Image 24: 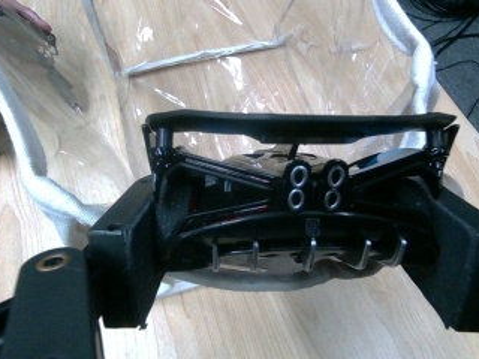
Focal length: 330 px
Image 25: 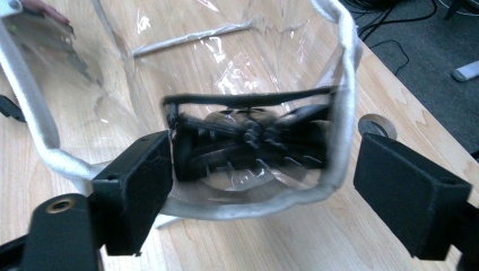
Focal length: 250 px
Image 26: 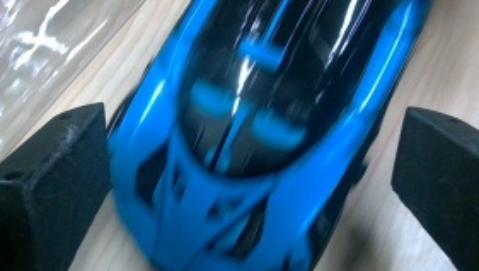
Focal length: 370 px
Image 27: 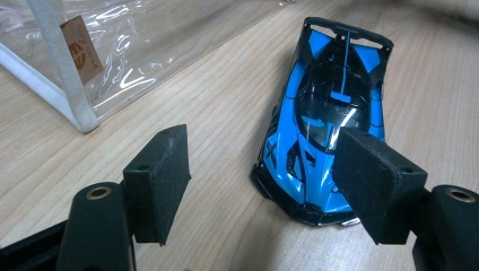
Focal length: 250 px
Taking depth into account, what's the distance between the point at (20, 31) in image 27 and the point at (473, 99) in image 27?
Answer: 37.1cm.
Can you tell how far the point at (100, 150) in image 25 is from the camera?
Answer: 28.4cm.
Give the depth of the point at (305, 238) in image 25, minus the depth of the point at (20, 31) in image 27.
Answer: 5.8cm.
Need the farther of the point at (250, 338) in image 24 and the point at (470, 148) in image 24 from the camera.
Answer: The point at (470, 148) in image 24.
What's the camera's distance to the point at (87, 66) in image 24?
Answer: 37.1cm.
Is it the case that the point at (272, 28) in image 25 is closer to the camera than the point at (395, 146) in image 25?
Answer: No.
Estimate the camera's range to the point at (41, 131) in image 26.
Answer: 7.6cm.
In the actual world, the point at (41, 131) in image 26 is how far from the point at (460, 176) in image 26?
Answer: 8.5cm.
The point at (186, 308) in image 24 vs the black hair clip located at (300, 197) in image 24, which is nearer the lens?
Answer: The black hair clip located at (300, 197) in image 24.
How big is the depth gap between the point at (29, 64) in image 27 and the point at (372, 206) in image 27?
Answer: 9.8cm.
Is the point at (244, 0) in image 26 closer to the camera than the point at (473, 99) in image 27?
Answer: Yes.
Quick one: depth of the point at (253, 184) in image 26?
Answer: 8.3cm.
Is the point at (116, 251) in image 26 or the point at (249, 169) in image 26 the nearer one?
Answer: The point at (249, 169) in image 26.
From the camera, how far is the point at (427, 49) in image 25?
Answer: 120.6cm.
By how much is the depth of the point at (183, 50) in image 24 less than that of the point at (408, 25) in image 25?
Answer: 90.1cm.
